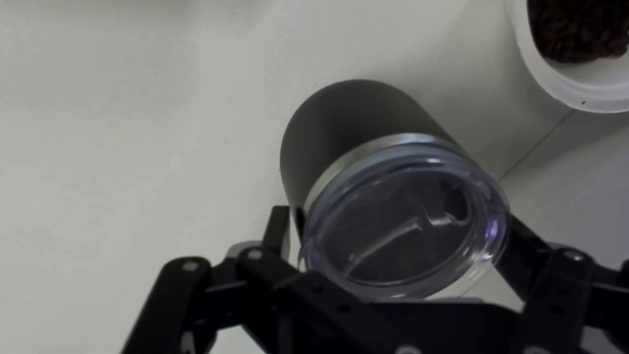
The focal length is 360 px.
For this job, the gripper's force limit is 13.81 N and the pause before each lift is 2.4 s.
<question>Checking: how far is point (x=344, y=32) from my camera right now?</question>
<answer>~21.6 centimeters</answer>
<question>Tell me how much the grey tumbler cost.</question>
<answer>I can't tell the tumbler's price from the photo.</answer>
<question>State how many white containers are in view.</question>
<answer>One white container</answer>
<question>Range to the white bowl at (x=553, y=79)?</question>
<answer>~19.0 centimeters</answer>
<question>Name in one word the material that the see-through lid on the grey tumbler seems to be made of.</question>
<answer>Plastic</answer>
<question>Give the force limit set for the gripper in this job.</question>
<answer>The gripper's force limit is 13.81 N.</answer>
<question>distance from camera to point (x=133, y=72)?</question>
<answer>~20.9 centimeters</answer>
